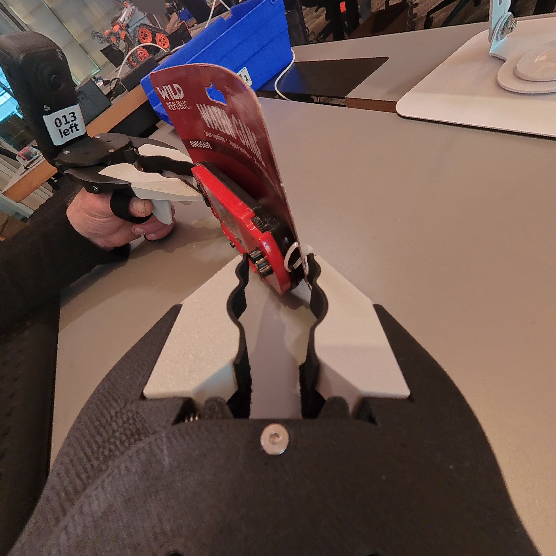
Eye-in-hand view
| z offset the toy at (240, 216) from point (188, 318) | 5.6 centimetres |
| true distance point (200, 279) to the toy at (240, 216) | 14.2 centimetres |
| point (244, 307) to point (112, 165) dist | 23.1 centimetres |
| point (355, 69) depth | 36.8 centimetres |
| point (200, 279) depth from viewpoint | 26.2 centimetres |
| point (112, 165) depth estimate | 23.5 centimetres |
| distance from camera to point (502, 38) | 24.3 centimetres |
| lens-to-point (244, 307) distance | 11.5 centimetres |
